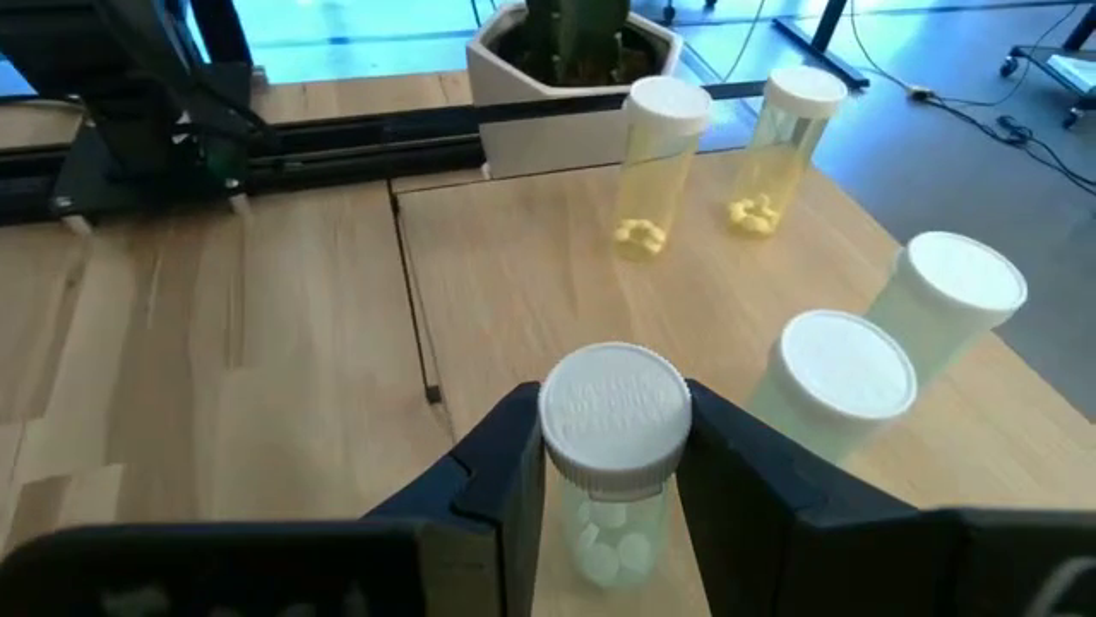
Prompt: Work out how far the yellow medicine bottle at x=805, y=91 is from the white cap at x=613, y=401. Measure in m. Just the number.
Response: 0.148

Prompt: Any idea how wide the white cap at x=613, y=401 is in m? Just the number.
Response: 0.024

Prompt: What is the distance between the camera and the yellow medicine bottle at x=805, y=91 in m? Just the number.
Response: 0.185

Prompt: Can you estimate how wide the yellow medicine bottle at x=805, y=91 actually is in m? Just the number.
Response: 0.023

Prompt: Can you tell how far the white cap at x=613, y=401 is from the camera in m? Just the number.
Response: 0.091

